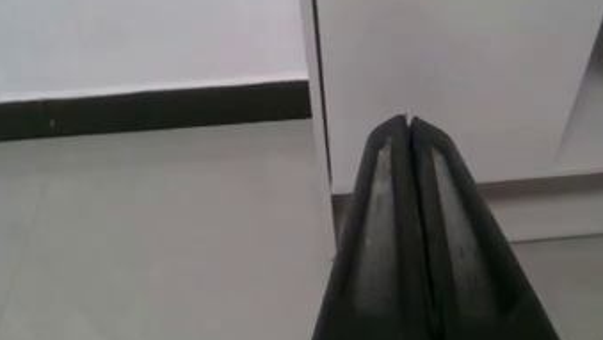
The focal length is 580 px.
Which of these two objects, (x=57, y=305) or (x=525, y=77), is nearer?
(x=525, y=77)

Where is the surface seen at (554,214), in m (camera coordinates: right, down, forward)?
(0.260, 0.046, 0.573)

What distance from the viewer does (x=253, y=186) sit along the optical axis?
635 millimetres

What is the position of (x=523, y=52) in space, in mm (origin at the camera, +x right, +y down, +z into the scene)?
(155, -82, 388)

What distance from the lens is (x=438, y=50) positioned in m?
0.384

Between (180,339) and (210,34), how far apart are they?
302 millimetres

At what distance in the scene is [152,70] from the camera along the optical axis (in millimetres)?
638

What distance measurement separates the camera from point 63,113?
661mm

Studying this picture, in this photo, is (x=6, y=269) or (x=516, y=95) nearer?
(x=516, y=95)

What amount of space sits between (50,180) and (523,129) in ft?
1.654

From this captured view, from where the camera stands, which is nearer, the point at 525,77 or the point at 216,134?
the point at 525,77

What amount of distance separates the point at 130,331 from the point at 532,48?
0.428 metres

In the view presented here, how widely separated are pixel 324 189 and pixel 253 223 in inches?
5.77

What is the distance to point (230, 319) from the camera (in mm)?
550

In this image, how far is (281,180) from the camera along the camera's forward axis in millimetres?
634

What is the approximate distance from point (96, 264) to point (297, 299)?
20.6 cm

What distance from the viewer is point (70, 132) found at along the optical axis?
679 mm

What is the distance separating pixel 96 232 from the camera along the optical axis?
0.621 m

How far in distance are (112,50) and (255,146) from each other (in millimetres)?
179

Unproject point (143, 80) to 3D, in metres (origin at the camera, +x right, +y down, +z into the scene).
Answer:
(-0.170, -0.097, 0.646)

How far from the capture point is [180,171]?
655mm
